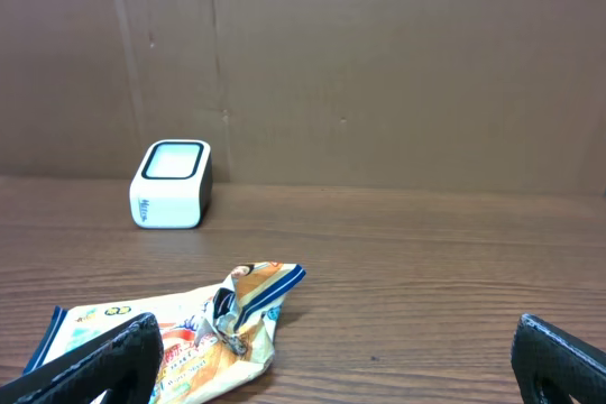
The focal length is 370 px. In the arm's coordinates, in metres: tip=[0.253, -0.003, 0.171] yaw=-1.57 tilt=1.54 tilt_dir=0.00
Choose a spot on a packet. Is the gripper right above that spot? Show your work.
Packet: at (217, 319)
Going straight down, the gripper lands: below the picture
Error right in the picture: about -0.086 m
Error up in the picture: about 0.135 m
Picture right, in the arm's axes = (cos(yaw), sin(yaw)) = (cos(-1.57), sin(-1.57)) = (0.001, -1.000)
Picture up, in the arm's axes = (-sin(yaw), cos(yaw)) = (1.000, 0.001)
Move = error right * picture right + error up * picture up = -0.086 * (0.001, -1.000) + 0.135 * (1.000, 0.001) = (0.135, 0.086) m
Goal = tip + move = (0.253, -0.003) + (0.135, 0.086) = (0.388, 0.083) m
Length of the move = sqrt(0.135^2 + 0.086^2) = 0.160 m
Lined up (within 0.02 m)? 0.160 >= 0.02, so no
